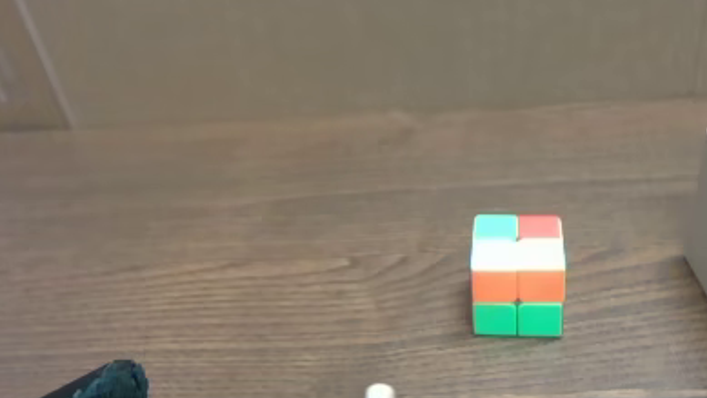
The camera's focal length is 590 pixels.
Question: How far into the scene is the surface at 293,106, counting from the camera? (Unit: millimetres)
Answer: 622 mm

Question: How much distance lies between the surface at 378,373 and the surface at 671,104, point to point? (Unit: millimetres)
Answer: 418 mm

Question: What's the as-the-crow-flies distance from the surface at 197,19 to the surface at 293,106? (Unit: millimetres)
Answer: 122 mm

